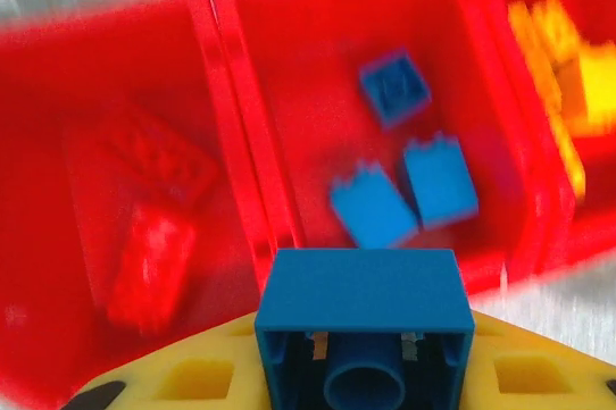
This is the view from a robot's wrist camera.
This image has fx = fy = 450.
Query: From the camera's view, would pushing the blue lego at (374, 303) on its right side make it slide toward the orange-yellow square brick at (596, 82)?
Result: no
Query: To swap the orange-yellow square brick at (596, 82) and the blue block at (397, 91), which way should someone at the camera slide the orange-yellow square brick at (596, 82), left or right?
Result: left
